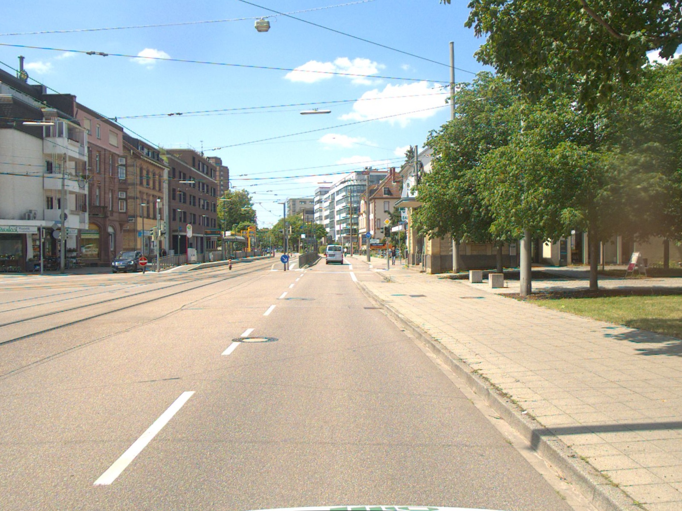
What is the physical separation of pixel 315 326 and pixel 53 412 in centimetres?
777

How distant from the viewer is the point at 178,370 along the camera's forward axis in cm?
879

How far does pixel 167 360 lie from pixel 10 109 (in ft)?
157

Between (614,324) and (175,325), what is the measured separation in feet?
29.1

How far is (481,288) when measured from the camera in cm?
2534

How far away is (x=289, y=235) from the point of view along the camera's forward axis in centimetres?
5111

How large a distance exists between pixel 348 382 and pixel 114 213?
70.4m

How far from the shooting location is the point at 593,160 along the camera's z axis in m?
20.3

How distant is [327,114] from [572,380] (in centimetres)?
3251

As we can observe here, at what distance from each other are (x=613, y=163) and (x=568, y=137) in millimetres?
2686

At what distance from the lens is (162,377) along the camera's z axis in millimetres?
8379

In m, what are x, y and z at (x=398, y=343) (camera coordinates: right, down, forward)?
(0.97, 1.42, 11.62)

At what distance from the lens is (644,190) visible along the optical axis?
1795 centimetres

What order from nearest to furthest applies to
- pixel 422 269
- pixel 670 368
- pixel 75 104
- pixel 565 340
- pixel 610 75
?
pixel 670 368 < pixel 565 340 < pixel 610 75 < pixel 422 269 < pixel 75 104

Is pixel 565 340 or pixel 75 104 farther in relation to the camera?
pixel 75 104

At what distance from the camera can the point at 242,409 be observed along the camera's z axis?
6.67 metres

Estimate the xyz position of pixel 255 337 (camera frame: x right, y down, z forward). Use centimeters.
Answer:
(-153, 140, 1242)

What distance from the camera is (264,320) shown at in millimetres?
15396

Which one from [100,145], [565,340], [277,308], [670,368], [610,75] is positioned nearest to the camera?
[670,368]

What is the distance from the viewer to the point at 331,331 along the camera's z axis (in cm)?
1330

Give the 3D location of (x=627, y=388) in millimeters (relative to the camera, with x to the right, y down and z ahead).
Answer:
(2862, 1266, 6852)

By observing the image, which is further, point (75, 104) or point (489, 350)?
point (75, 104)

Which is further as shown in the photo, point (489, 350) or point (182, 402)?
point (489, 350)
